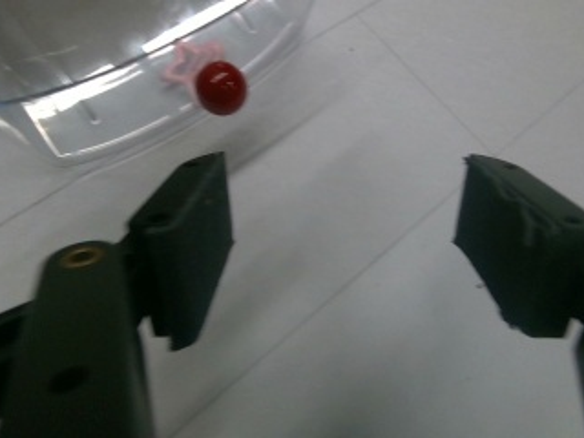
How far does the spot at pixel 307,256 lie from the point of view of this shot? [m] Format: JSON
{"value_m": 0.148}
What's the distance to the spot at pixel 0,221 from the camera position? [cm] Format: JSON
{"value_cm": 14.6}
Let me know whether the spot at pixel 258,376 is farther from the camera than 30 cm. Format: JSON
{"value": false}
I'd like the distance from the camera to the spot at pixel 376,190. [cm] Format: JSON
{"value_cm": 15.7}
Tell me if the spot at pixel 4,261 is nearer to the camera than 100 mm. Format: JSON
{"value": false}
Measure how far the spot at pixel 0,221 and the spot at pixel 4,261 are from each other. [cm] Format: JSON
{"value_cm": 1.5}
